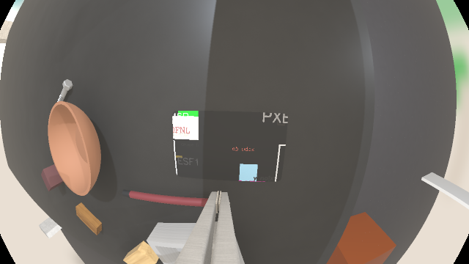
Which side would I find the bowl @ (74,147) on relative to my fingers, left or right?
Left.
